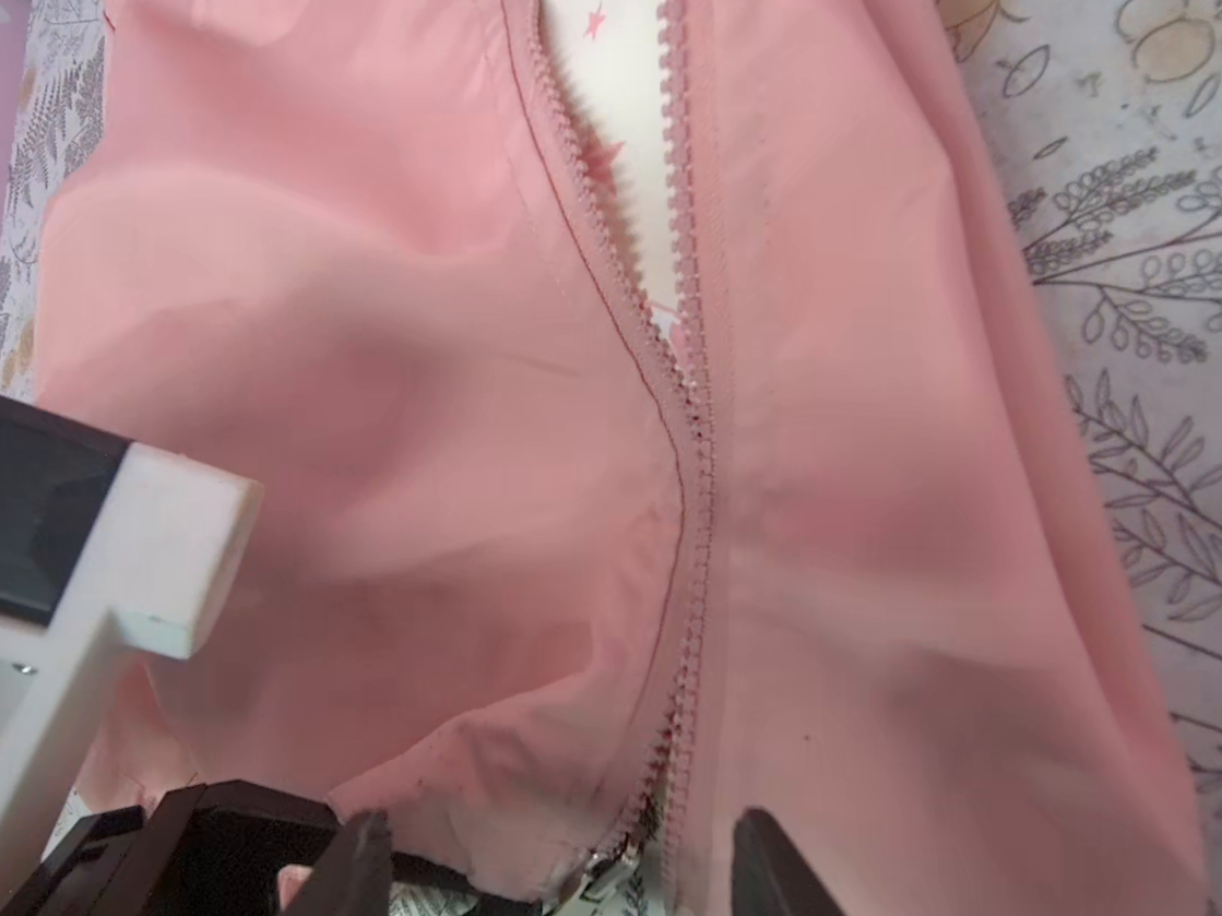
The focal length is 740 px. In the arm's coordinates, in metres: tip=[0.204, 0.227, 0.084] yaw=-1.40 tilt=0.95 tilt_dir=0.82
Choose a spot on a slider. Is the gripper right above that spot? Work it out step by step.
Slider: pixel (603, 870)
Going straight down, the gripper lands at: (746, 786)
Gap right in the image: about -0.046 m
Gap up in the image: about -0.025 m
Image right, in the arm's axes = (cos(yaw), sin(yaw)) = (cos(-1.40), sin(-1.40)) = (0.170, -0.985)
Image up, in the arm's axes = (-sin(yaw), cos(yaw)) = (0.985, 0.170)
Move = gap right * image right + gap up * image up = -0.046 * (0.170, -0.985) + (-0.025) * (0.985, 0.170) = (-0.032, 0.041) m
New position = tip + move = (0.204, 0.227) + (-0.032, 0.041) = (0.172, 0.268) m
Length of the move = sqrt((-0.032)^2 + 0.041^2) = 0.052 m
Lined up (within 0.02 m)? 0.052 >= 0.02, so no
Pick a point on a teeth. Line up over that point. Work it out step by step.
Teeth: pixel (704, 538)
Going straight down, the gripper lands at: (746, 786)
Gap right in the image: about -0.003 m
Gap up in the image: about 0.042 m
Image right, in the arm's axes = (cos(yaw), sin(yaw)) = (cos(-1.40), sin(-1.40)) = (0.170, -0.985)
Image up, in the arm's axes = (-sin(yaw), cos(yaw)) = (0.985, 0.170)
Move = gap right * image right + gap up * image up = -0.003 * (0.170, -0.985) + 0.042 * (0.985, 0.170) = (0.041, 0.010) m
New position = tip + move = (0.204, 0.227) + (0.041, 0.010) = (0.245, 0.237) m
Length of the move = sqrt(0.041^2 + 0.010^2) = 0.042 m
Lined up to begin with (within 0.02 m)? 0.042 >= 0.02, so no
